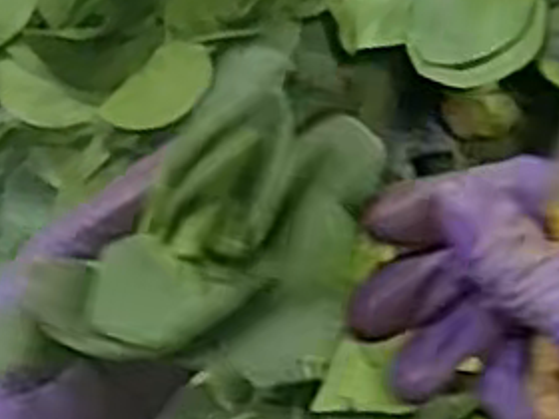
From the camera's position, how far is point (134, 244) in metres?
0.372

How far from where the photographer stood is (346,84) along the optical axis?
0.620 metres

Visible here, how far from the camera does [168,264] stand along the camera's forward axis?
365 mm

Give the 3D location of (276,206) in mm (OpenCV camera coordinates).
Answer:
(-1, -1, 356)

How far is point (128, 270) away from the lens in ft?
1.196

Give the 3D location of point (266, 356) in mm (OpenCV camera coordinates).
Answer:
(-3, 37, 336)

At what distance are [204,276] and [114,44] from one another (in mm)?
260

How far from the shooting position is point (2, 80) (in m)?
0.595

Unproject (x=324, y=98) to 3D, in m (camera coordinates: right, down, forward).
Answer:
(0.021, -0.053, 0.622)

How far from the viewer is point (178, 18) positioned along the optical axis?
56.4cm

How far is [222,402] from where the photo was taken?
1.943 ft

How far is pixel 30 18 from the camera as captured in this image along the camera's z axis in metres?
0.595

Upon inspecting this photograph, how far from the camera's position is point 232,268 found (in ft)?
1.194
